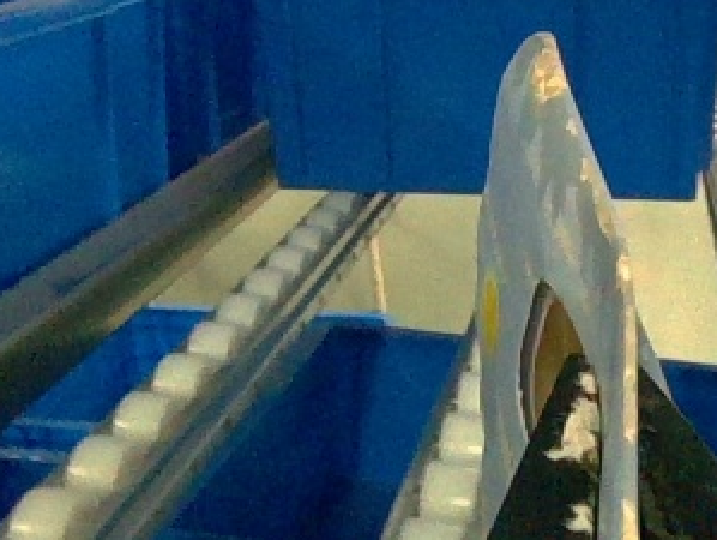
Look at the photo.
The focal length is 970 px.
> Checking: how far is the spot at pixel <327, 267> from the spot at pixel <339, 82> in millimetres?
About 136 millimetres apart.
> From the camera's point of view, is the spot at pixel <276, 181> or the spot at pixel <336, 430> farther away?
That would be the spot at pixel <336, 430>.
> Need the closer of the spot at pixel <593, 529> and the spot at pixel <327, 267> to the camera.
the spot at pixel <593, 529>
